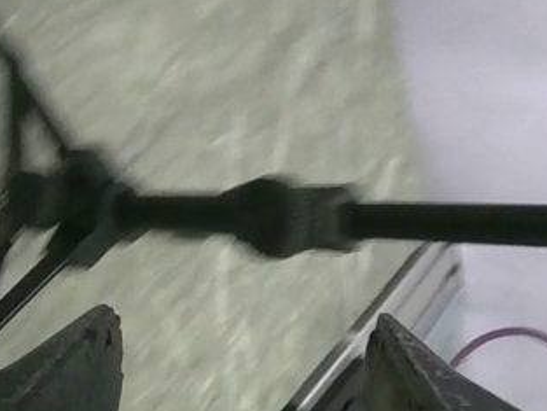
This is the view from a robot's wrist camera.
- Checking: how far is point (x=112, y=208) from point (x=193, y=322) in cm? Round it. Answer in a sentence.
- They're about 16 centimeters apart.
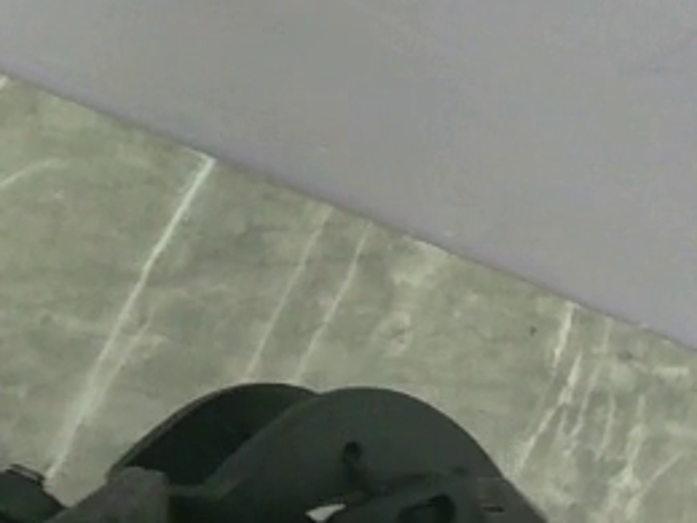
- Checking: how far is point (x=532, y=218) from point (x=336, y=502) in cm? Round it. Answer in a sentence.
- They're about 24 centimeters apart.
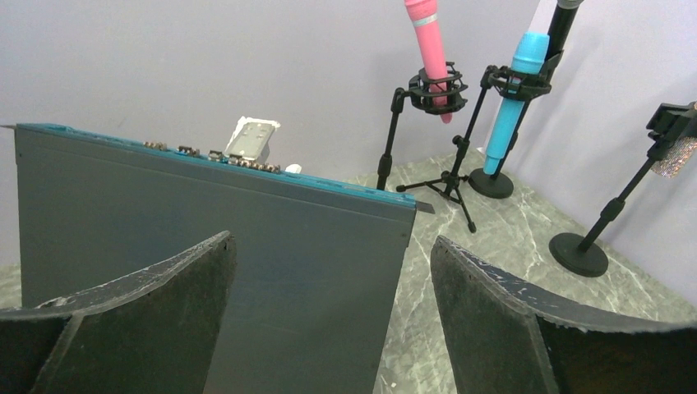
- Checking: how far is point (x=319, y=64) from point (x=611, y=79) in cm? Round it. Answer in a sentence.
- They're about 59 centimeters apart.
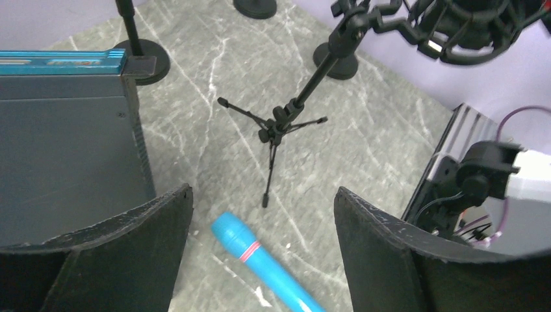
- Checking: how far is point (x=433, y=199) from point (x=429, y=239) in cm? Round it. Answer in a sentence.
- They're about 51 centimeters apart.
